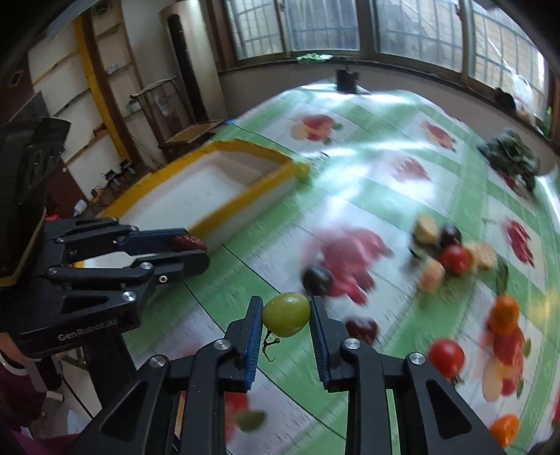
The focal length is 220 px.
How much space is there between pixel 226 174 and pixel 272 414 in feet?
1.023

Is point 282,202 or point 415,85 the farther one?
point 415,85

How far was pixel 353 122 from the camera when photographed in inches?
13.61

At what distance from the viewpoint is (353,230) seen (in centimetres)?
21.7

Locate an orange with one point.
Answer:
(504,313)

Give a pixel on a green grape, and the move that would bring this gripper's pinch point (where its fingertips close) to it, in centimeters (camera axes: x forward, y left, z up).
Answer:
(286,314), offset (-2.4, -0.1, 0.3)

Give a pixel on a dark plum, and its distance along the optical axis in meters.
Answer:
(317, 280), 0.165 meters

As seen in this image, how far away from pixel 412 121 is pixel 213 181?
428mm

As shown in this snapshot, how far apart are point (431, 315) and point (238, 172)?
0.309 metres

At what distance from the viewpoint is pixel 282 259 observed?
0.679ft

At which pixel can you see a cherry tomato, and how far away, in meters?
(454, 259), 0.151 meters

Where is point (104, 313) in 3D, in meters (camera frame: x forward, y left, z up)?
(0.065, 0.075, -0.027)

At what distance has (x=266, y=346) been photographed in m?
0.156

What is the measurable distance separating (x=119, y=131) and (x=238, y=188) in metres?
1.916

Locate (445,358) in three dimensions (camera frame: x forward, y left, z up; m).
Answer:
(0.104, -0.116, -0.077)

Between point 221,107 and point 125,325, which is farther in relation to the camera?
point 221,107

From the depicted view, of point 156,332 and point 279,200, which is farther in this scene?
point 279,200

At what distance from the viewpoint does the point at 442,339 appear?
118mm

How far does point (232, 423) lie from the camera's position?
119 mm

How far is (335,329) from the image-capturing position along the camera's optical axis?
0.086 m

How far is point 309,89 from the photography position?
42.7cm
